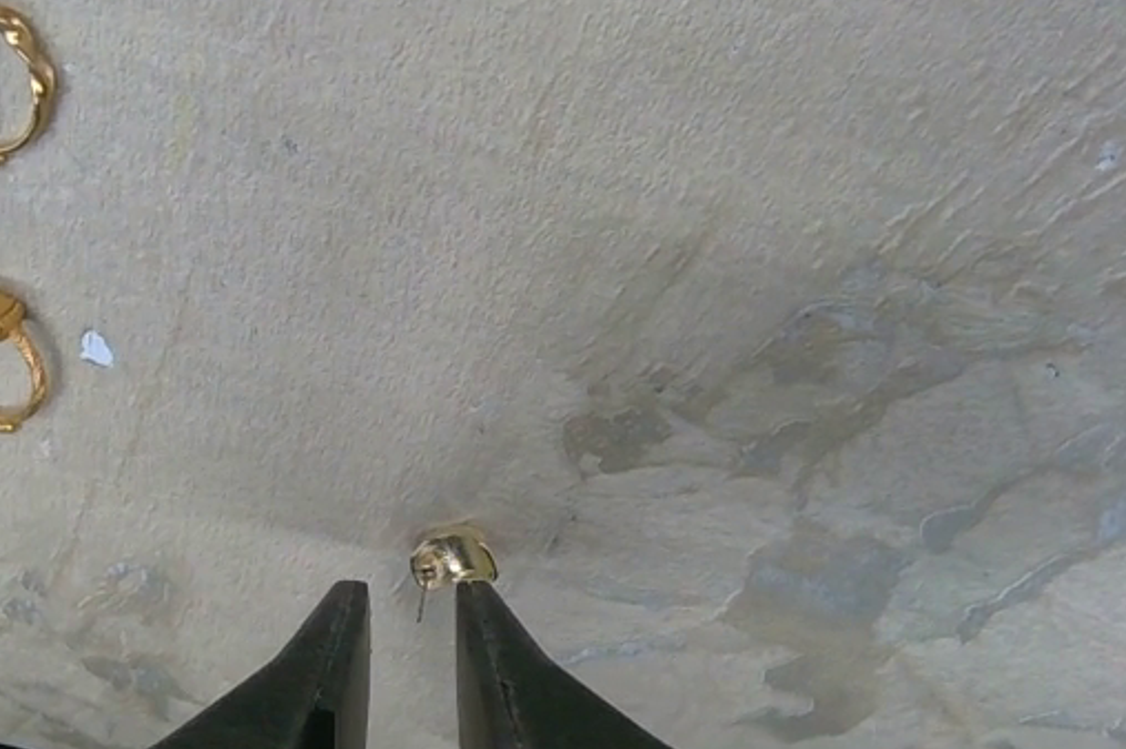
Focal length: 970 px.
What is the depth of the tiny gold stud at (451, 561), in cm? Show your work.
Real span: about 1.3 cm
Endpoints: (416, 578), (486, 545)
Apparent span = sqrt((486 - 416)^2 + (578 - 545)^2) = 77 px
Distance = focal length * real span / apparent span = 970 * 1.3 / 77 = 16.4 cm
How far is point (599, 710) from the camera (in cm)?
9.4
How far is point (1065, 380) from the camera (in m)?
0.136
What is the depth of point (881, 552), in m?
0.155
